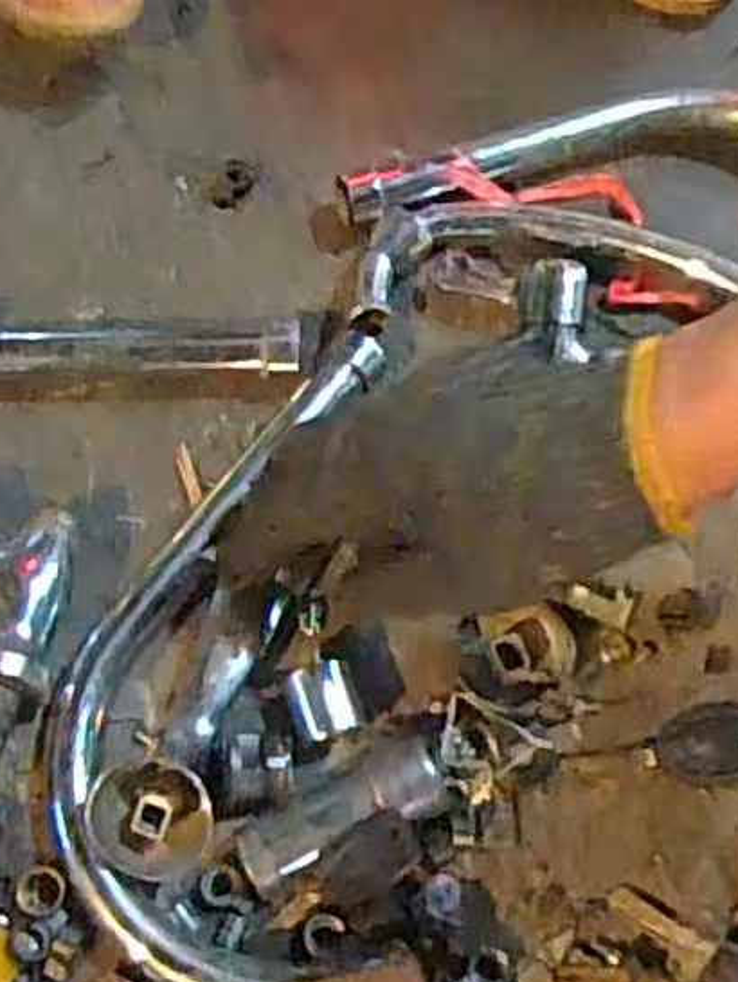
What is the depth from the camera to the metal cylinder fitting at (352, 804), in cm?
44.0
